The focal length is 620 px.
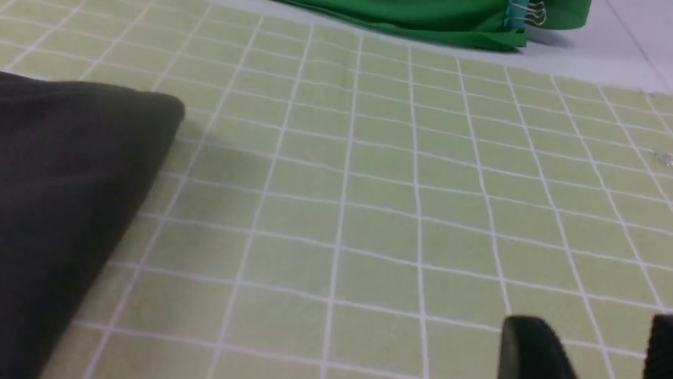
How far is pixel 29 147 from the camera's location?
35.6cm

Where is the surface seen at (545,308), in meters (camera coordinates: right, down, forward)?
(0.116, 0.066, 0.337)

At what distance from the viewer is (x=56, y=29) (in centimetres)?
50.3

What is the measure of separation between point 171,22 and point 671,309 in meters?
0.45

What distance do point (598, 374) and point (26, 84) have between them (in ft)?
1.23

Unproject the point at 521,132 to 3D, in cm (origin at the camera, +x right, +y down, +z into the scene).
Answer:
(15.1, -4.7, 50.1)

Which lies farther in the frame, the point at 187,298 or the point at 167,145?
the point at 167,145

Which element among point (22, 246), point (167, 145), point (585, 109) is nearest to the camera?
point (22, 246)

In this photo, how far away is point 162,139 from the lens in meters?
0.39

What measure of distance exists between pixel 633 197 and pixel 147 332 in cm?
34.8

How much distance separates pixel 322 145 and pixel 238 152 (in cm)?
5.9

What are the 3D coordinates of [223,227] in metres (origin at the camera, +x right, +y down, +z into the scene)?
(-0.062, 0.021, 0.348)

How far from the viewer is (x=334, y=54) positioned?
556mm

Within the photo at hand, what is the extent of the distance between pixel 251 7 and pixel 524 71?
0.28 metres

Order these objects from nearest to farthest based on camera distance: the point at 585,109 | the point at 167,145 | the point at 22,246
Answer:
the point at 22,246, the point at 167,145, the point at 585,109

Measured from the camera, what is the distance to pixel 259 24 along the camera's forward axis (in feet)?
1.89

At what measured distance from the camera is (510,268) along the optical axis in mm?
360

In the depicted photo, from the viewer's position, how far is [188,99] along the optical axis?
0.45 m

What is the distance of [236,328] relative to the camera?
0.963 ft

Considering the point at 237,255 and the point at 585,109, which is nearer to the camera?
the point at 237,255

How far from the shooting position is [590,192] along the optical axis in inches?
17.43

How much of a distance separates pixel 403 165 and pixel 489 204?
0.213ft
